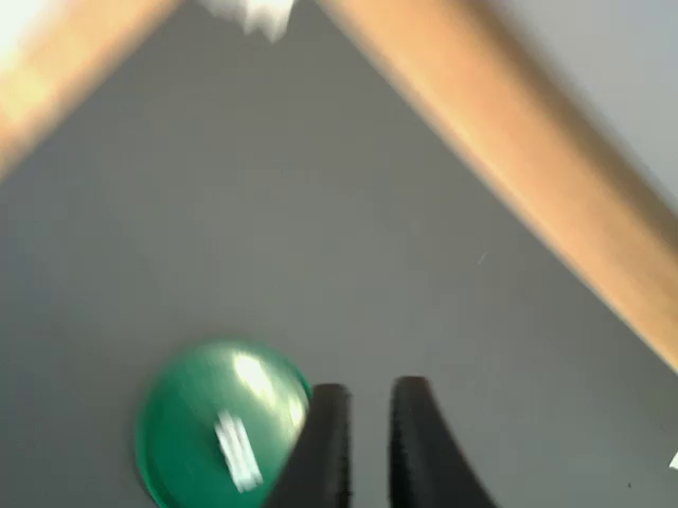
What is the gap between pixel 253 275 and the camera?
0.330 m

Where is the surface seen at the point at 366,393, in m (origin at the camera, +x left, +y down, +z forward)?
(-0.014, 0.073, 0.338)

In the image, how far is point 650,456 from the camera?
37.4cm

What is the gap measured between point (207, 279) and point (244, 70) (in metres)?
0.110

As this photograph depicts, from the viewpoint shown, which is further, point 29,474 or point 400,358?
point 400,358

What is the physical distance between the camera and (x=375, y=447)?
1.103 ft

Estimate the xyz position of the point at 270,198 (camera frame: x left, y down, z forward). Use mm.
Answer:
(36, -29, 335)

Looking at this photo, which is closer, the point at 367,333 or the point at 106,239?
the point at 106,239

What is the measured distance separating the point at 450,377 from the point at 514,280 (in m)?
0.066

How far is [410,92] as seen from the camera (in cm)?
35.9

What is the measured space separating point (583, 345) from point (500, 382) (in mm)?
56

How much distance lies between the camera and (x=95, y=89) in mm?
317

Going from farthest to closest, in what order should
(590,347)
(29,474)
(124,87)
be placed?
(590,347) → (124,87) → (29,474)

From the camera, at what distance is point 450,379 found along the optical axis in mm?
350

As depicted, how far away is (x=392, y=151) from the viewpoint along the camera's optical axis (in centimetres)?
35.4

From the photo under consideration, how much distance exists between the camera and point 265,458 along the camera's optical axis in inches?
12.57

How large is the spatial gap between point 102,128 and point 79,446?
15.2 centimetres

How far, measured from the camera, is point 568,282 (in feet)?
1.225

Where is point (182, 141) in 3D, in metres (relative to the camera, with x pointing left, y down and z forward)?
(0.079, -0.057, 0.326)

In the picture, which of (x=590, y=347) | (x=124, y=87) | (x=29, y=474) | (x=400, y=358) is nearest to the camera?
(x=29, y=474)

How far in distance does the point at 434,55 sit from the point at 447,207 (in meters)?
0.087
